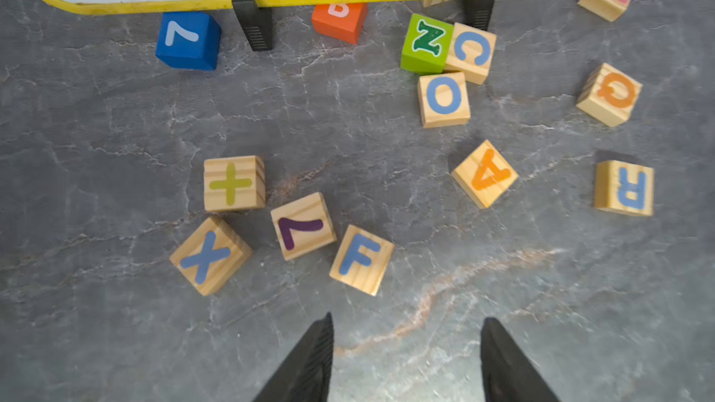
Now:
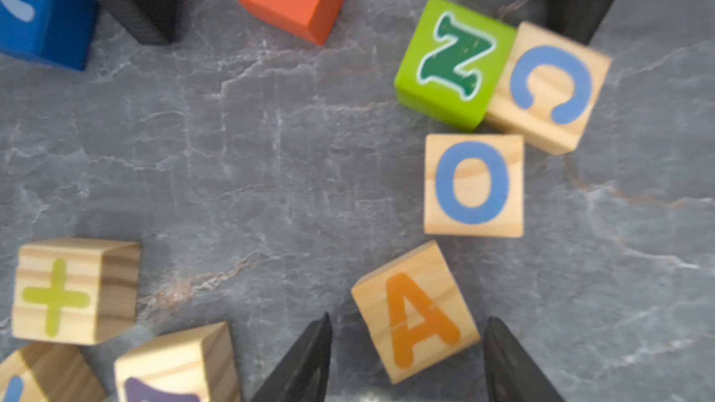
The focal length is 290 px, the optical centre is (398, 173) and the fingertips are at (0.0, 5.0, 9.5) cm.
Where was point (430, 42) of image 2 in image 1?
[416, 33]
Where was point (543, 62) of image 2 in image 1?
[467, 39]
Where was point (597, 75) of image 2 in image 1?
[492, 42]
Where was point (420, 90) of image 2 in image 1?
[414, 55]
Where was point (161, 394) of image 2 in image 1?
[300, 222]
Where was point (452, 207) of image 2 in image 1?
[436, 107]
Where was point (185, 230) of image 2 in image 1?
[290, 149]
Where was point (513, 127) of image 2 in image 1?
[458, 70]
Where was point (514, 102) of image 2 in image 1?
[457, 57]
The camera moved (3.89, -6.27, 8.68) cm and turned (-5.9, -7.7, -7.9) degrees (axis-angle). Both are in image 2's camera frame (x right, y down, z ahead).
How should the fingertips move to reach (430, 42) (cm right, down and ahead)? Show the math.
In image 1: (416, 33)
Lens distortion: small
Corrected for the turn = (416, 33) rotated by (5.9, 7.7, 7.9) degrees = (481, -3)
Shift in x = 481 − 430 = 51 px
Pixels from centre = 481 − 398 = 83 px
Depth = (focal length × move right − pixels from centre × move ahead) ÷ shift = (290 × 3.89 − 83 × 8.68) ÷ 51 = (1128.1 − 720.44) ÷ 51 = 407.66 ÷ 51 = 8.0 cm
Right of the camera ≈ 0.9 cm
Down from the camera ≈ -3.4 cm
Offset = (right, down, depth) − fingertips = (0.9, -3.4, 8.0) − (0.0, 5.0, 9.5) = (0.9, -8.4, -1.5) cm
Is that point where the fingertips would close? no
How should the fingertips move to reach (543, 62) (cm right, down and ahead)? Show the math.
In image 1: (467, 39)
Lens distortion: small, but non-square pixels can throw off triangulation
Depth by eye ≈ 9.1 cm
Right of the camera ≈ 4.5 cm
Down from the camera ≈ -3.2 cm
Offset = (right, down, depth) − fingertips = (4.5, -3.2, 9.1) − (0.0, 5.0, 9.5) = (4.5, -8.2, -0.4) cm
Is that point where the fingertips would close? no
